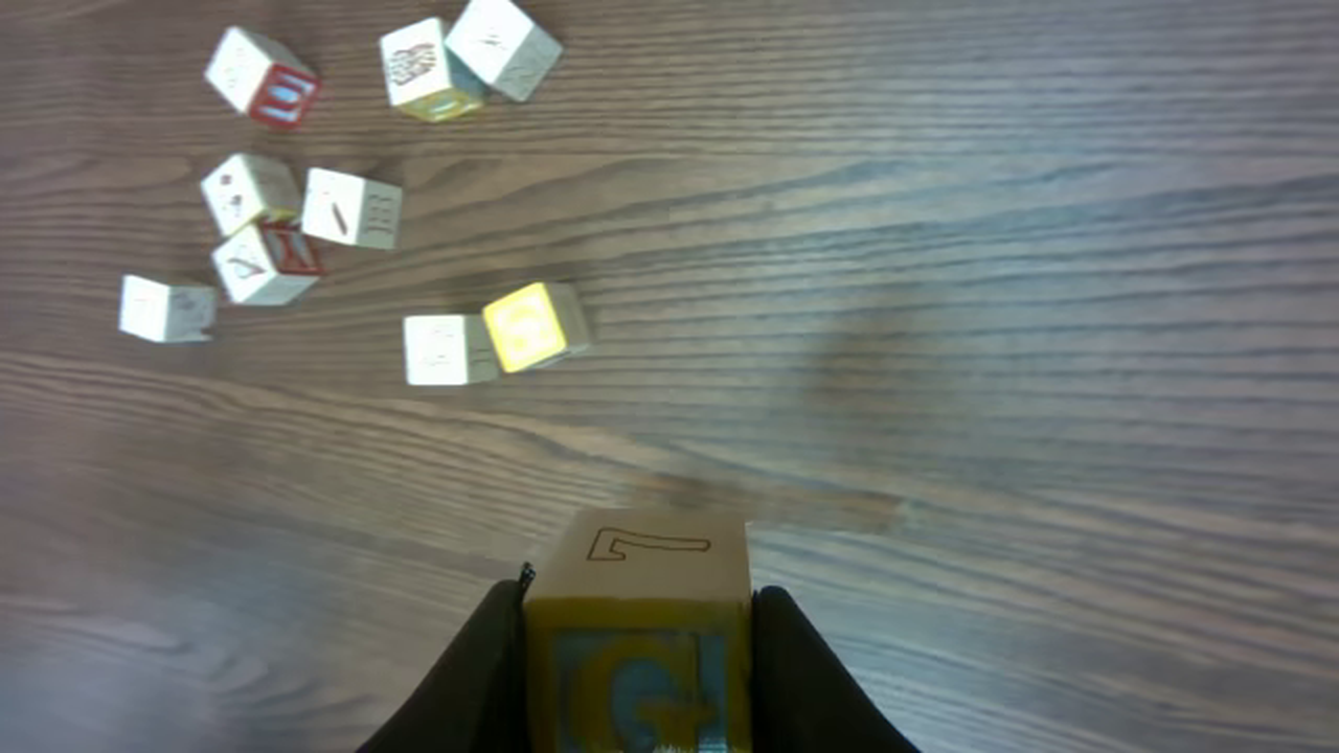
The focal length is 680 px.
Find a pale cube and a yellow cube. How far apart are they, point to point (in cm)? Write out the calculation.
Pale cube: pixel (350, 208), depth ≈ 30.4 cm
Yellow cube: pixel (532, 316), depth ≈ 27.8 cm
Offset across the image ≈ 10.1 cm
Depth offset = 30.4 - 27.8 = 2.6 cm
Straight-line distance = √(offset across the image² + depth offset²) = √(10.1² + 2.6²) = 10.4 cm
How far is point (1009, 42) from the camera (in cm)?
24.2
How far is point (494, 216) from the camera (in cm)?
31.4
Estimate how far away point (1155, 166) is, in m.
0.231
